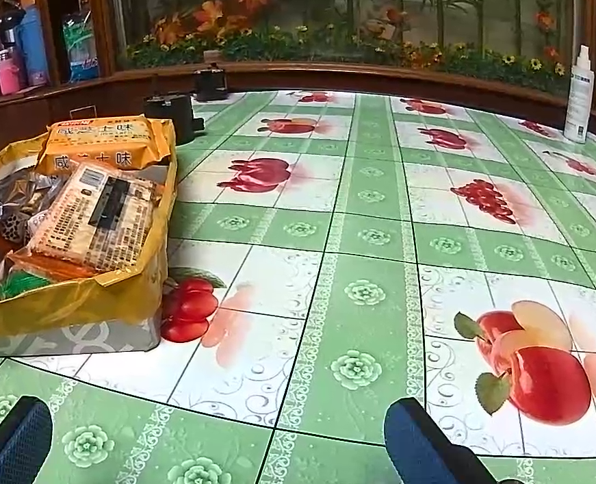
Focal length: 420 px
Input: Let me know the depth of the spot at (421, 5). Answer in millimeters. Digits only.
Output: 1258
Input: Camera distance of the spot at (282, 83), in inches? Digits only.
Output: 53.3
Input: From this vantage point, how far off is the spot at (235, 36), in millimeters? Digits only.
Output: 1350
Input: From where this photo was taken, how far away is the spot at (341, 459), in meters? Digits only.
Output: 0.142
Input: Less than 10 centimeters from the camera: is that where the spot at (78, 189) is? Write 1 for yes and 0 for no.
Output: 0
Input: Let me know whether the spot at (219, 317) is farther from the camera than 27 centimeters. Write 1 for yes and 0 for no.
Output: 0
